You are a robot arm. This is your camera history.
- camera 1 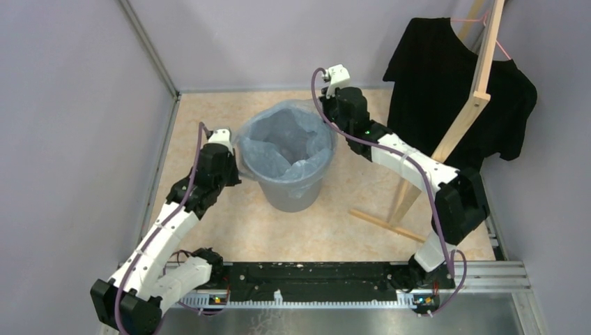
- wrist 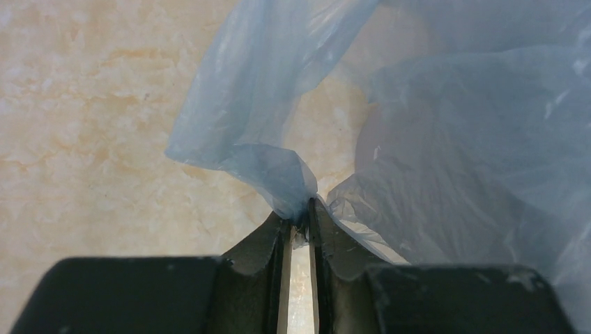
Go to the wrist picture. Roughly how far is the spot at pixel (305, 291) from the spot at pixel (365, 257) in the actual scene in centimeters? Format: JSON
{"answer_cm": 25.7}
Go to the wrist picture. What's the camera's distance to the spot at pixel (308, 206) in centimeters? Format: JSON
{"answer_cm": 14.1}
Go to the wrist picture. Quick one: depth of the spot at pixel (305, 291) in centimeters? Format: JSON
{"answer_cm": 31.4}
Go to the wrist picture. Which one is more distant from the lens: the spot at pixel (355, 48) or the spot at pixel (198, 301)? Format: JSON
{"answer": "spot at pixel (355, 48)"}
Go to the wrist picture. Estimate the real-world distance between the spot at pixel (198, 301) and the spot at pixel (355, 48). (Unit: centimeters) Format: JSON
{"answer_cm": 33.2}
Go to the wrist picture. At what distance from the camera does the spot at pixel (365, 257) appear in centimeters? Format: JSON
{"answer_cm": 8.0}
